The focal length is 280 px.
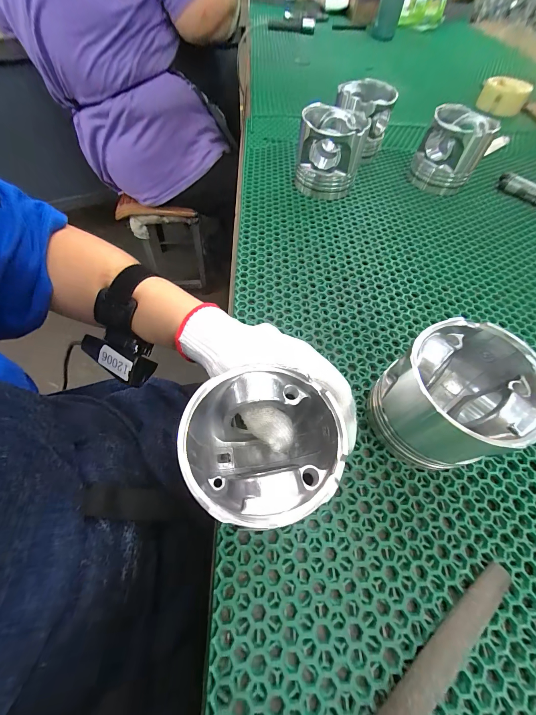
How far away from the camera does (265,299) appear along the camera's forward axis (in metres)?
0.325

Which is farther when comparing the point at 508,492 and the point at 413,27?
the point at 413,27

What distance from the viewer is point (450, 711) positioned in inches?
6.55

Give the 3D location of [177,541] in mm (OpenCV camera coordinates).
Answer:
(-125, 255, 391)

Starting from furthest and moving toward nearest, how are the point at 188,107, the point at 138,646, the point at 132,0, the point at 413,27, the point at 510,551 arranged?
the point at 413,27 > the point at 188,107 > the point at 132,0 > the point at 138,646 > the point at 510,551

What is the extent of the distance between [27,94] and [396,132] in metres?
1.044

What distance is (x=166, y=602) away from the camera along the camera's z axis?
35.0cm

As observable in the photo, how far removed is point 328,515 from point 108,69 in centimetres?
95.0

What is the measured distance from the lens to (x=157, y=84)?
0.654 metres

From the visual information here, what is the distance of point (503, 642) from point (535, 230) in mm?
511

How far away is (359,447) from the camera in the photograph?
0.244 meters

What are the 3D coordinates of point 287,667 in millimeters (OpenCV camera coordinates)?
(12, 193, 176)

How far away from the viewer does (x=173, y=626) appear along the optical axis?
33.5cm

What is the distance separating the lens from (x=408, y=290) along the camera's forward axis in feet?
1.113

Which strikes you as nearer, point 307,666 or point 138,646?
point 307,666

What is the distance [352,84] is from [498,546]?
645 mm

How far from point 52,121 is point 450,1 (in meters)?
1.467

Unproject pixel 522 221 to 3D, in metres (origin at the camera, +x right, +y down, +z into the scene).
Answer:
(0.398, -0.213, 0.429)

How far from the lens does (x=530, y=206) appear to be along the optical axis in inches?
17.40

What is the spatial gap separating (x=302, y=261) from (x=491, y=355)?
0.231 m

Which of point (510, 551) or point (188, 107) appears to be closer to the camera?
point (510, 551)

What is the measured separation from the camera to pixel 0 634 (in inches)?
6.57

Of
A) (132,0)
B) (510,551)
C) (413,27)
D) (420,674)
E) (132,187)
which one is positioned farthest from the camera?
(413,27)
